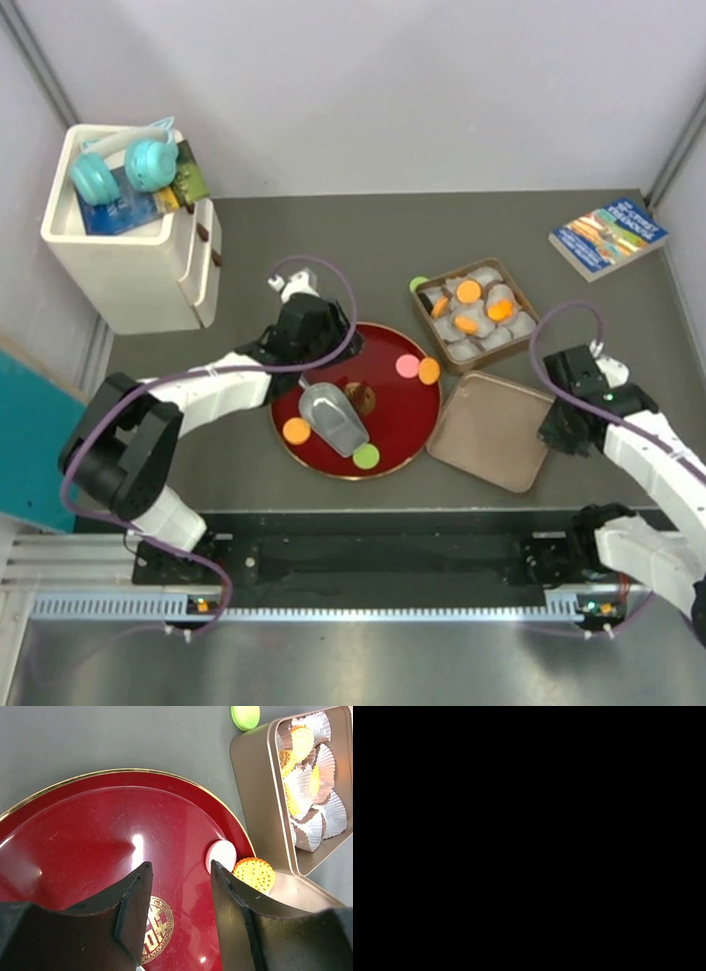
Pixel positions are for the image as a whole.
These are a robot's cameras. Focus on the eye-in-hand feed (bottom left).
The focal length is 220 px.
The lateral correction needed for the tin @ [253, 783] is to the right.
Only counting the approach direction, the tin @ [253, 783] is forward of the fingertip plane by 12.9 centimetres.
